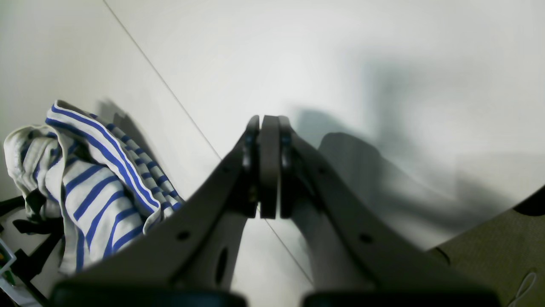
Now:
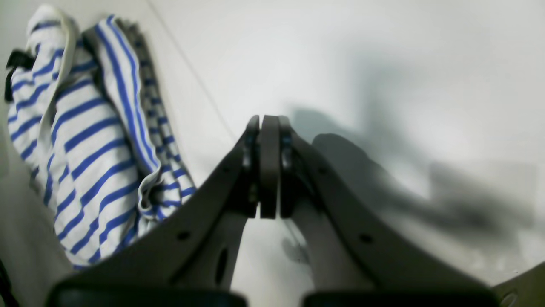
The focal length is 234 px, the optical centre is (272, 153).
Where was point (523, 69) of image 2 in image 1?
[431, 45]
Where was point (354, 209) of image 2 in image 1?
on the gripper
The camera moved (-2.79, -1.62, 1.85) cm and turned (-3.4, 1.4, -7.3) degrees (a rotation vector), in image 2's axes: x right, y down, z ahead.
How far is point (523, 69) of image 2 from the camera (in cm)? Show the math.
Same point in image 1: (431, 45)
Lens distortion: too large to triangulate
Estimated depth ~ 11.0 cm
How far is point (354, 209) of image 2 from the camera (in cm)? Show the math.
Same point in image 1: it moves with the camera, so can't triangulate
Estimated depth ~ 6.8 cm
